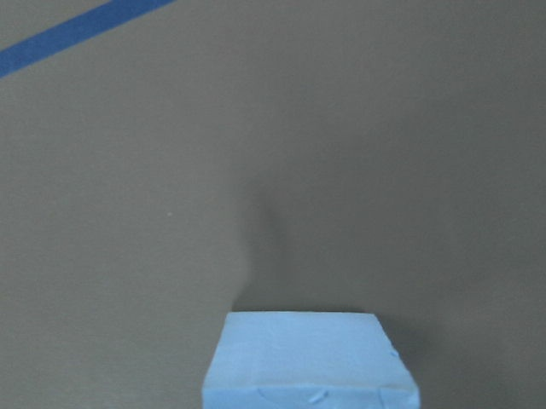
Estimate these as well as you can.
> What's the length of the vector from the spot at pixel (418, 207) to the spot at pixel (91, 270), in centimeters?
Roughly 14.6 cm.
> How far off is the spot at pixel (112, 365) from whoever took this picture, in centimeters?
I'd estimate 18.1 cm.
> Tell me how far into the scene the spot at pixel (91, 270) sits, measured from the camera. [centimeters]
I'd estimate 17.6 cm.
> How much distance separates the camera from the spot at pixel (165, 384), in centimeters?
Approximately 18.2 cm.
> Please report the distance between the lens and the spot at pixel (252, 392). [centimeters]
11.7 cm from the camera.
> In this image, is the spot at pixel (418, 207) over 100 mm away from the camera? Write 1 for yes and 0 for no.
1
